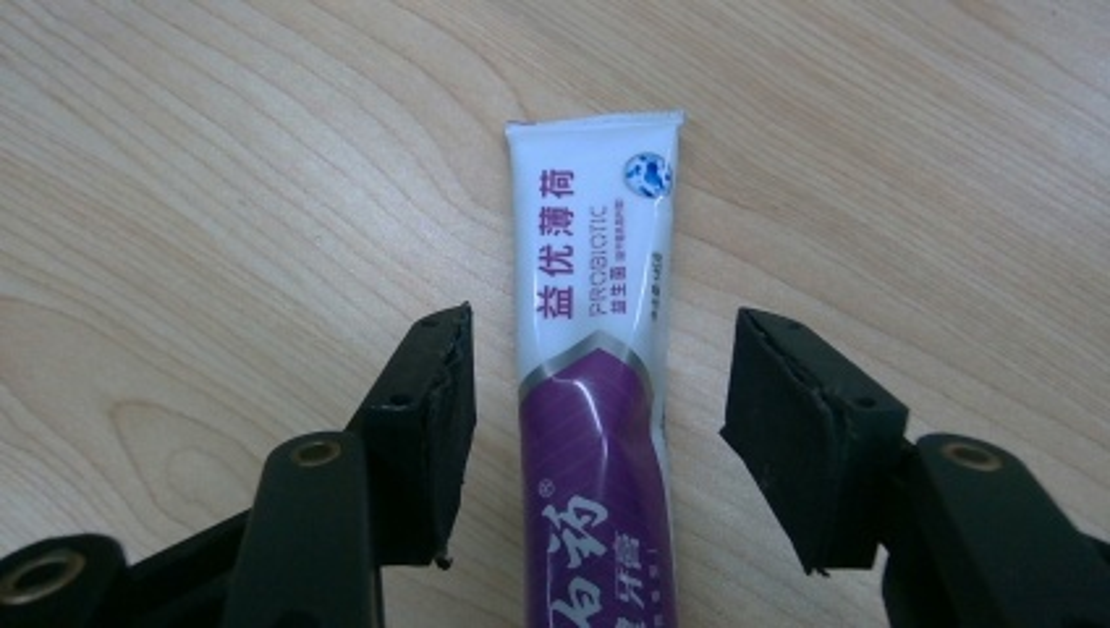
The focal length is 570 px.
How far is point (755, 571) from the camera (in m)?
0.13
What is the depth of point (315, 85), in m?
0.16
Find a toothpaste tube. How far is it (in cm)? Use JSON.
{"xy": [595, 163], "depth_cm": 13.8}
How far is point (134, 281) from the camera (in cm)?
14.6
